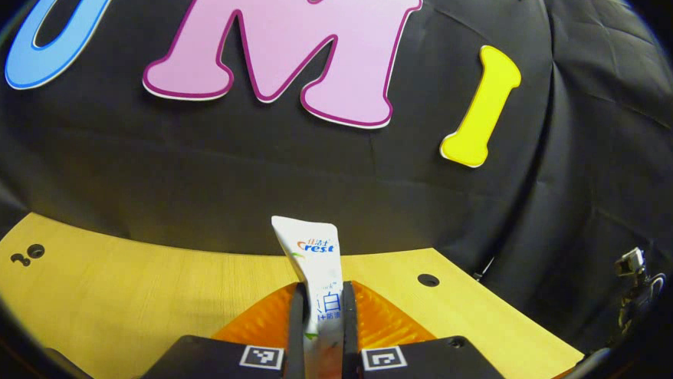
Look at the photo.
Say whether point column 348, row 67 sits closer to the lens than the toothpaste at column 316, row 277 does. Reply YES or NO.
NO.
From the camera, how far is point column 391, row 90, in cm? Reply in plain English.
That's 33.5cm.
Guess how far the desktop at column 143, row 285 is from the lens. [cm] Reply in plain English.
Somewhere near 27.6cm.
How far from the toothpaste at column 316, row 277 is point column 363, row 130, in cm? Reply in plain English.
Just about 28.7cm.
